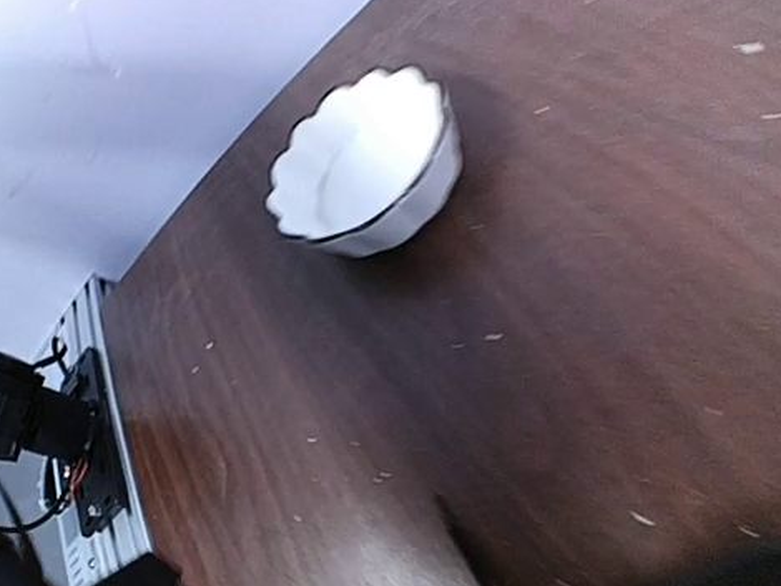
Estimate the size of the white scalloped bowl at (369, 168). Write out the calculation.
Actual size ≈ 13.0 cm
Edge pixels: (298, 238), (445, 91)
Size in the image = √((445 - 298)² + (238 - 91)²) = 208 px
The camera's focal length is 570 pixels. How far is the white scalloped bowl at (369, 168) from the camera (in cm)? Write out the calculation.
Distance = focal length × actual size / size in the image = 570 × 13.0 / 208 = 35.6 cm
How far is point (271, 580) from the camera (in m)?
0.318
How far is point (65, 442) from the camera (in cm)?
46.0
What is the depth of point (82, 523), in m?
0.450
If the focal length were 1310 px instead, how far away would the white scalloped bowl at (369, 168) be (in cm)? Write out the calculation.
Distance = focal length × actual size / size in the image = 1310 × 13.0 / 208 = 81.9 cm
